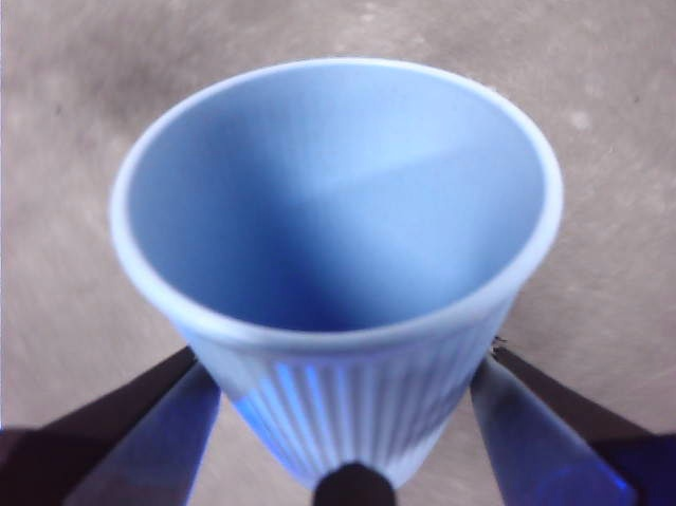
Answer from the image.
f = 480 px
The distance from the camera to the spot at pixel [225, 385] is 88 millimetres.
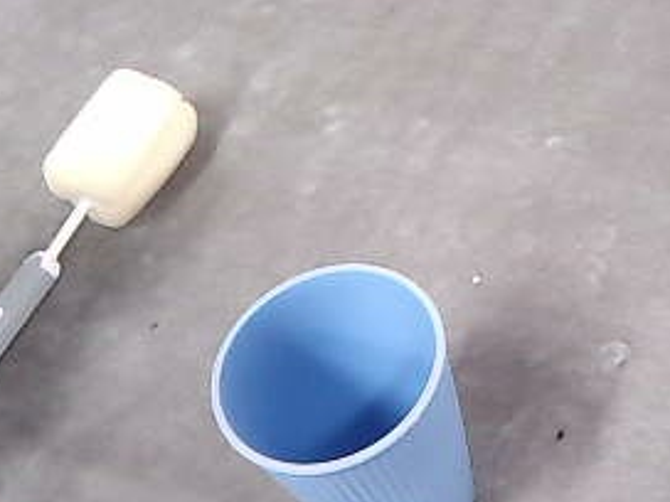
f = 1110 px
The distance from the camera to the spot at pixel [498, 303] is 497 millimetres.
